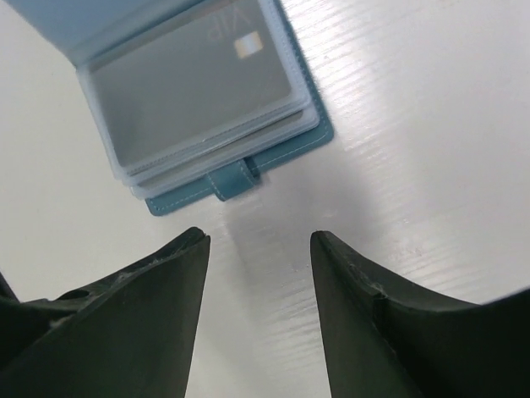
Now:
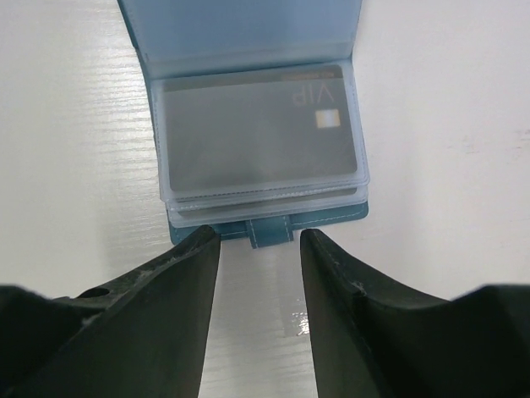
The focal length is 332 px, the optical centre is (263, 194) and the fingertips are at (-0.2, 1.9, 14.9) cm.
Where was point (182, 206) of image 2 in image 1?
[138, 178]
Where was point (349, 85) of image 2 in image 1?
out of view
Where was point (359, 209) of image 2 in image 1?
[322, 132]
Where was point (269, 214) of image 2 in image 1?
[224, 163]
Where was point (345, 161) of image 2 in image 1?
[277, 85]
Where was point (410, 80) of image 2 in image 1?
out of view
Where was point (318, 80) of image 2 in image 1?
[229, 5]
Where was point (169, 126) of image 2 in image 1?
[103, 106]
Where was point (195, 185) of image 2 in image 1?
[142, 154]
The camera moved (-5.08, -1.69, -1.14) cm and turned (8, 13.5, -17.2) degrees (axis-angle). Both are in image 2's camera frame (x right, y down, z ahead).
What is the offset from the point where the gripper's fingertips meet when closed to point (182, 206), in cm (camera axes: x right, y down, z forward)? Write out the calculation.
In image 1: (138, 178)
Lens distortion: small
With the camera's turn undone = (138, 178) rotated by (-8, -13.5, 17.2) degrees = (45, 171)
Shift in x = 45 - 182 = -137 px
Pixels from centre = 45 - 263 = -218 px
Depth = (focal length * move right - pixels from centre * move ahead) / shift = (332 * (-5.08) - (-218) * (-1.14)) / (-137) = (-1686.56 - 248.52) / (-137) = -1935.08 / (-137) = 14.1 cm
Right of the camera = (x - centre x) * depth / focal length = (182 - 263) * 14.1 / 332 = -3.4 cm
Down from the camera = (y - centre y) * depth / focal length = (206 - 194) * 14.1 / 332 = 0.5 cm
From the fingertips = (right, down, depth) - fingertips = (-3.4, 0.5, 14.1) - (-0.2, 1.9, 14.9) = (-3.2, -1.4, -0.8) cm
Would closing now pinch that exact spot? maybe
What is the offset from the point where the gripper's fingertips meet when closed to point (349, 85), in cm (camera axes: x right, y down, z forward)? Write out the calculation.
In image 1: out of view, so can't triangulate
Depth ≈ 15.8 cm
Right of the camera = (x - centre x) * depth / focal length = (349 - 263) * 15.8 / 332 = 4.1 cm
Down from the camera = (y - centre y) * depth / focal length = (85 - 194) * 15.8 / 332 = -5.2 cm
From the fingertips = (right, down, depth) - fingertips = (4.1, -5.2, 15.8) - (-0.2, 1.9, 14.9) = (4.3, -7.1, 0.9) cm
Would closing now pinch that exact spot? no
